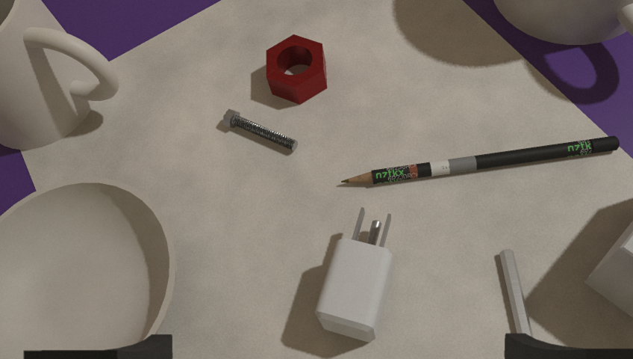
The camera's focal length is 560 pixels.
The charger at (357, 283), left of the hand or right of it? Right, as far as I can tell.
Could you work out how far sideways the hand needs to shift to line up with the nut at (291, 57)? 1.8 centimeters to the left or so.
What is the up/down distance the TCP must travel in the tool frame to align with the nut at (291, 57)? Go 10.6 centimeters up.
Say how the jaws should travel, in their own frame, to arrive at the mug at (45, 77). To get to the mug at (45, 77): 14.7 centimeters to the left, 9.2 centimeters up and 14.6 centimeters forward.
For a straight-on approach to the bolt at (257, 129), what lateral and vertical repositioning does the gripper need first? You'd go 3.6 centimeters to the left and 6.4 centimeters up.
What's the remaining forward stroke to the nut at (291, 57)? It's 17.0 centimeters.
Before grasping the pen at (488, 161), should you move the gripper right? Write 1 for yes and 0 for no. 1
